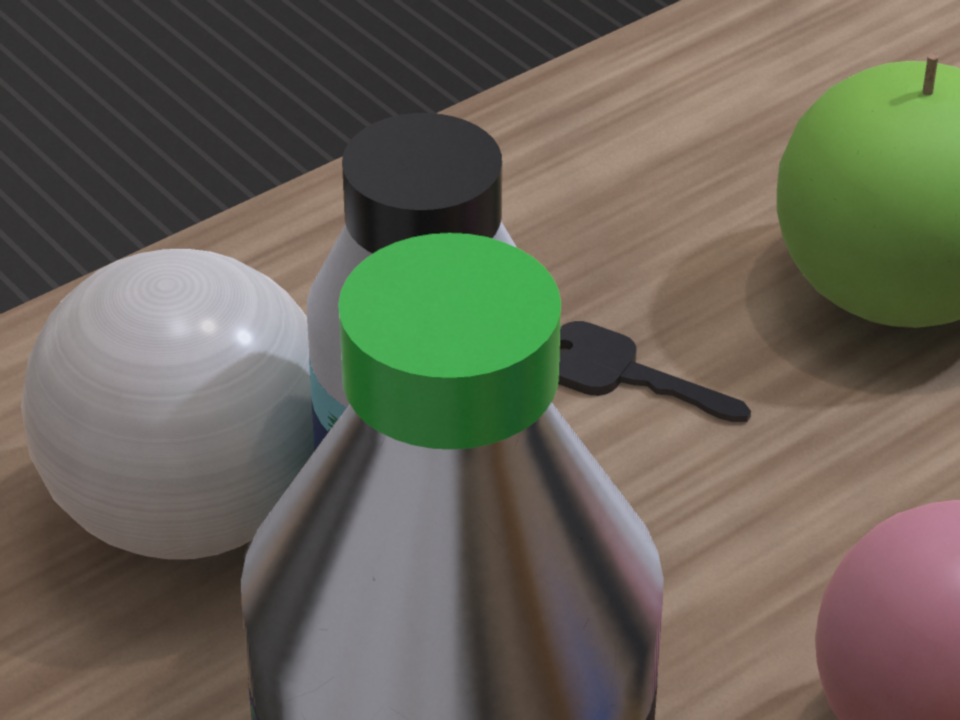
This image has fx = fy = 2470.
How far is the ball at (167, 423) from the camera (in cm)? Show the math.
Real size ≈ 6.5 cm
Endpoints: (158, 250), (175, 559)
Size in the image = √((175 - 158)² + (559 - 250)²) = 309 px
Distance from the camera = focal length × real size / size in the image = 2470 × 6.5 / 309 = 52.0 cm
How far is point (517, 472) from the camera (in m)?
0.339
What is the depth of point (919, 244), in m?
0.563
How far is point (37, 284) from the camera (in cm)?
203.2
